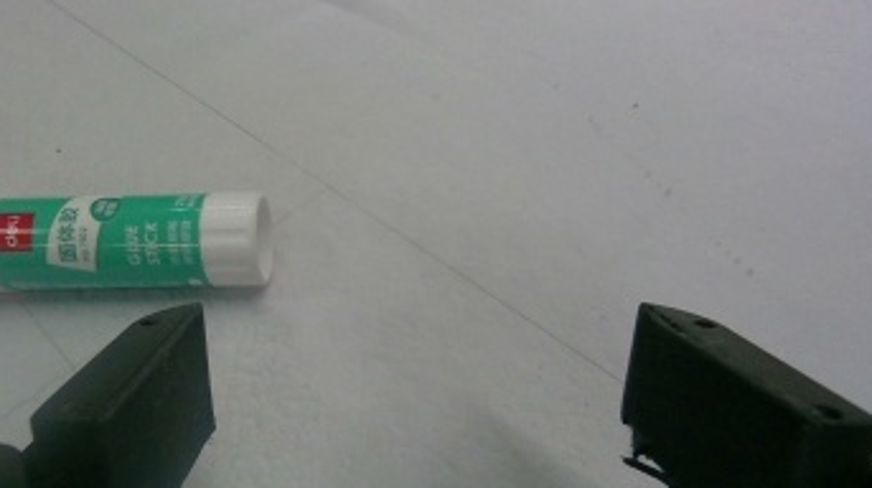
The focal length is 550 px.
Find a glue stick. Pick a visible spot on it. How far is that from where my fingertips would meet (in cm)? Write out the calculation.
Where the fingertips would meet: pixel (411, 336), depth ~ 11.2 cm
Glue stick: pixel (133, 240), depth ~ 13.8 cm
Forward = object depth - fingertip depth = 13.8 - 11.2 = 2.6 cm
Right of the fingertips ~ -6.7 cm
Down from the fingertips ~ -2.3 cm
Total distance = sqrt(forward**2 + right**2 + down**2) = sqrt(2.6**2 + (-6.7)**2 + (-2.3)**2) = 7.5 cm
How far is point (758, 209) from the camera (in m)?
0.17
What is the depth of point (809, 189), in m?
0.18
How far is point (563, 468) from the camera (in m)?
0.13
